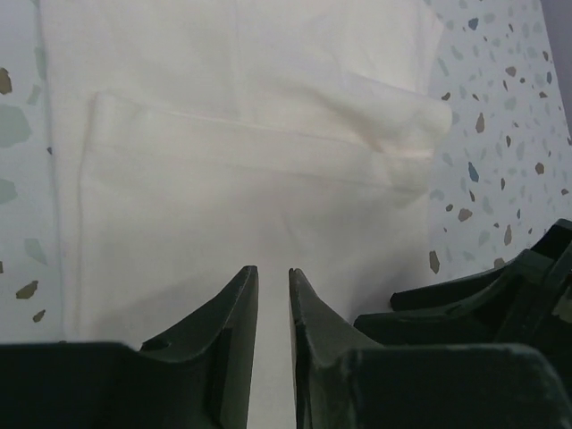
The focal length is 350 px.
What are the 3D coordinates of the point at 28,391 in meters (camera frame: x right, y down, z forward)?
(-0.023, 0.015, 0.030)

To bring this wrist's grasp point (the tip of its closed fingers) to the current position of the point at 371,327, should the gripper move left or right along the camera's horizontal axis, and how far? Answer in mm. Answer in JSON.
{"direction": "right", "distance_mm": 57}

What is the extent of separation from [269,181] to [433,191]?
161mm

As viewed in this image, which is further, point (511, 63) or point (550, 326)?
point (511, 63)

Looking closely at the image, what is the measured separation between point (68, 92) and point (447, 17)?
332mm

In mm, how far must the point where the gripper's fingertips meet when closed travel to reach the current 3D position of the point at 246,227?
81

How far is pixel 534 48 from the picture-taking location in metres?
0.404

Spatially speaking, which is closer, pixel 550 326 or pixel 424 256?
pixel 550 326

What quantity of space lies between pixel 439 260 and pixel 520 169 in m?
0.165

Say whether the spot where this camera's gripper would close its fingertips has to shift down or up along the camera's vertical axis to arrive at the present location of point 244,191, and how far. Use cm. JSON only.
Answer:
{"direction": "up", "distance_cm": 4.1}

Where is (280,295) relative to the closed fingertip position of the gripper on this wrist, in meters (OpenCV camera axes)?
(0.000, 0.028, 0.085)

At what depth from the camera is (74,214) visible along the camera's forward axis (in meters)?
0.179

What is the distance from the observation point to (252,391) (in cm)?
22.0

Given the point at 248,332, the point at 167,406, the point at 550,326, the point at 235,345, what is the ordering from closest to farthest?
the point at 167,406 < the point at 235,345 < the point at 248,332 < the point at 550,326

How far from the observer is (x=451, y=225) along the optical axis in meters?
0.319

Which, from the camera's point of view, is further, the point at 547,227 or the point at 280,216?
the point at 547,227

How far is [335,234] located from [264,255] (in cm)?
5.8

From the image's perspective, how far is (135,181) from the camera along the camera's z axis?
0.637ft

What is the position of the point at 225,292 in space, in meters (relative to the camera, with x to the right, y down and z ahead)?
(-0.021, 0.024, 0.110)

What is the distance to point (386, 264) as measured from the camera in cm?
27.8

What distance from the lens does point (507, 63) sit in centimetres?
37.6

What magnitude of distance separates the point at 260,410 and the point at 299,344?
7.08 inches

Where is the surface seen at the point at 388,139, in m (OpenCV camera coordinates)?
(0.079, -0.064, 0.286)

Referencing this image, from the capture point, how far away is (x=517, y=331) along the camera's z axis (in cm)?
14.7

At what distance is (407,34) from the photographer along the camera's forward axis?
305 mm

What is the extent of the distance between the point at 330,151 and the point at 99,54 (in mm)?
156

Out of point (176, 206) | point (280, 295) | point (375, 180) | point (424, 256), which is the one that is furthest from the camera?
point (424, 256)
